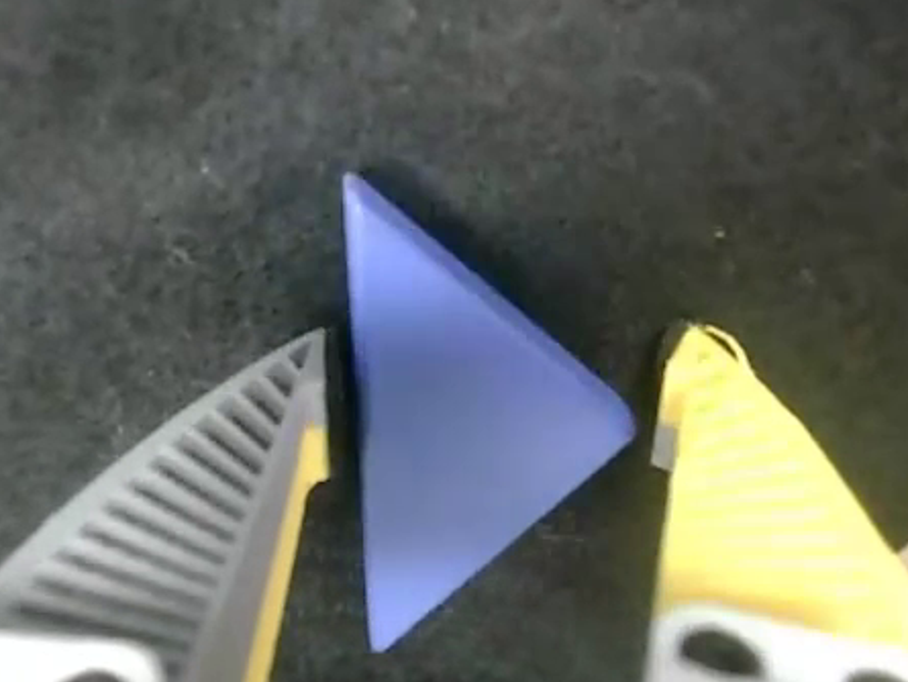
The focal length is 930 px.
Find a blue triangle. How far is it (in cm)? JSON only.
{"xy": [486, 423], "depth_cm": 11.0}
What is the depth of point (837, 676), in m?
0.071
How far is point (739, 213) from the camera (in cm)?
10.9
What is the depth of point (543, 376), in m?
0.107
